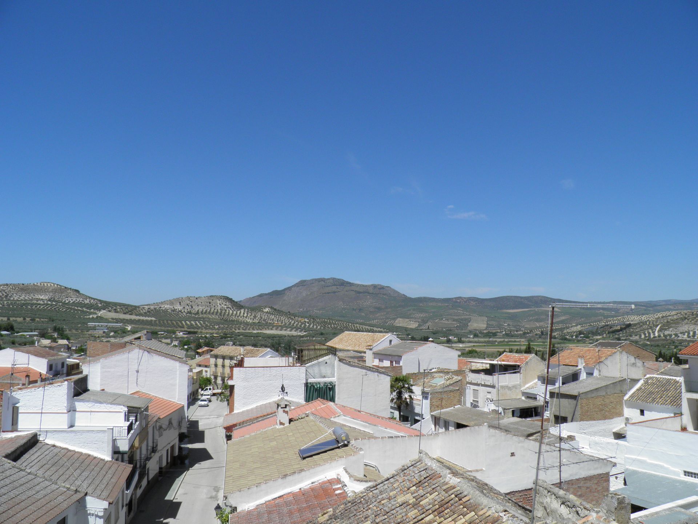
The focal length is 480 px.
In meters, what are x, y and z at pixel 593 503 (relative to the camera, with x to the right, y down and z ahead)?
(6.93, 6.84, 13.67)

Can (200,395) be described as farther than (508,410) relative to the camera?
Yes

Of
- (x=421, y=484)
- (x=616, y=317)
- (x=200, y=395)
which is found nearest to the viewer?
(x=421, y=484)

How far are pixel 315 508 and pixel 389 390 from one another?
53.1 feet

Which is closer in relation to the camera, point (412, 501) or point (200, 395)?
point (412, 501)

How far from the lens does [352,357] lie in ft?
158

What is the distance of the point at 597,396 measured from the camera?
26.4 m

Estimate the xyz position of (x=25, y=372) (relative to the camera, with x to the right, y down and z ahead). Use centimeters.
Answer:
(-2326, 793, 3459)

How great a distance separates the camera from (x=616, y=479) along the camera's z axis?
17609 mm

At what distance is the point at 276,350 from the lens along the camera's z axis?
74500mm

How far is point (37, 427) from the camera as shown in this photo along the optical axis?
53.4ft

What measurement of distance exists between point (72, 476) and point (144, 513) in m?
6.39

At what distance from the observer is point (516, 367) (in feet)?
126

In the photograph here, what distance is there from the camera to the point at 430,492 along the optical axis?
767cm

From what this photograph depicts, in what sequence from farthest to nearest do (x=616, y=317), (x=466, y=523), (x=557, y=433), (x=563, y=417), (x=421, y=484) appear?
(x=616, y=317), (x=563, y=417), (x=557, y=433), (x=421, y=484), (x=466, y=523)

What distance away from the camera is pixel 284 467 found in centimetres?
1122

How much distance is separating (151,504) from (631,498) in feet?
59.1

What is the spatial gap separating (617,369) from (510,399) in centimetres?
801

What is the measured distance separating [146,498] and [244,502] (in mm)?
13457

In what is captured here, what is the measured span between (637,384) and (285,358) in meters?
20.5

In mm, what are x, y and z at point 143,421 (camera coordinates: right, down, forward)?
(-8495, 6576, 19859)

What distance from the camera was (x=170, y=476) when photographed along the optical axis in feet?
78.7

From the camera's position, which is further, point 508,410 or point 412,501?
point 508,410
